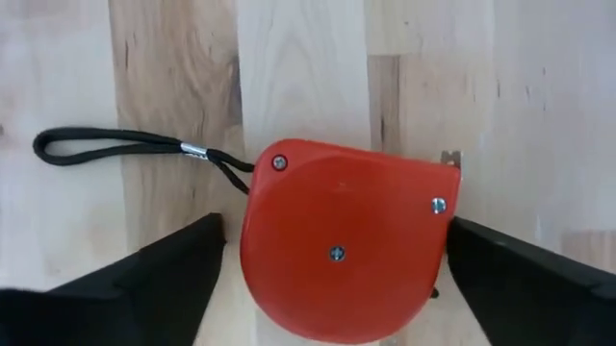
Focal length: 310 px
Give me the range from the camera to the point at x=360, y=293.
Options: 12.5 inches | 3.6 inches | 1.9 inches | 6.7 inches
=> 3.6 inches
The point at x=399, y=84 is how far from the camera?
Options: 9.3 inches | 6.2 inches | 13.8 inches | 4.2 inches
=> 4.2 inches
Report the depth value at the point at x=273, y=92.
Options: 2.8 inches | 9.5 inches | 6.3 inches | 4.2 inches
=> 4.2 inches
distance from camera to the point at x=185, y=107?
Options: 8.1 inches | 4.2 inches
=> 4.2 inches
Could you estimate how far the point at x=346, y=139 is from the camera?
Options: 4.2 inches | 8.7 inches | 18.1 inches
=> 4.2 inches
